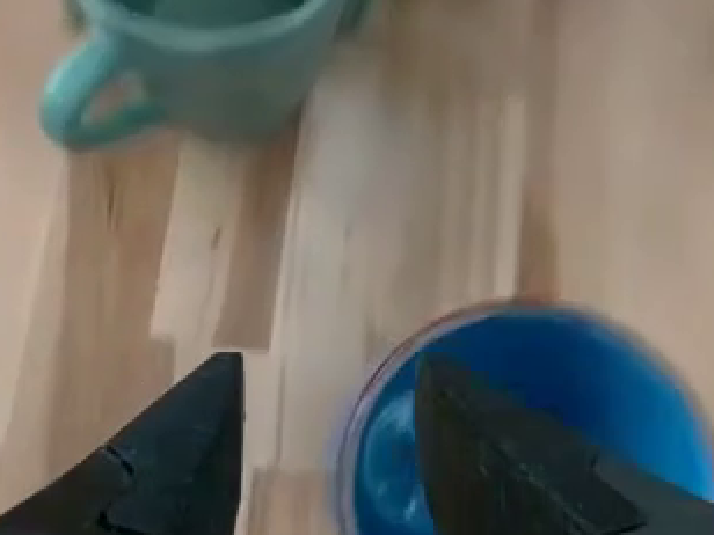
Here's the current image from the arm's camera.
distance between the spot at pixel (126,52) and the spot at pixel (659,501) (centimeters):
17.9
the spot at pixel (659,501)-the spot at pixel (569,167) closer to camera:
spot at pixel (659,501)
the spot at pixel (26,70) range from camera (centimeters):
28.0
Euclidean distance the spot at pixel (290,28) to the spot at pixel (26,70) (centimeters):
14.3
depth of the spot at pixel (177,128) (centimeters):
27.7
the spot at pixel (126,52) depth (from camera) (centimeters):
20.0
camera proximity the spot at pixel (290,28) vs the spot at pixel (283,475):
spot at pixel (290,28)
